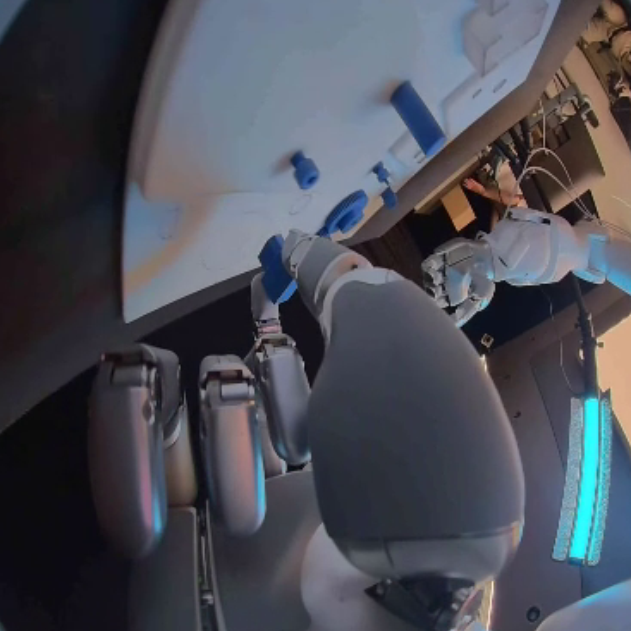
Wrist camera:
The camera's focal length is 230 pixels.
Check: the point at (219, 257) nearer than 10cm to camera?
No

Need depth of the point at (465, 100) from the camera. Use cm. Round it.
16cm

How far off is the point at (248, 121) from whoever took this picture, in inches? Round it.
3in

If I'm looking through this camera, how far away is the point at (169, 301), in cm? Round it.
18cm

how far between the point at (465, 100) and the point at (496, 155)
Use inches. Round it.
54in

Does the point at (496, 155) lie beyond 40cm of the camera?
Yes

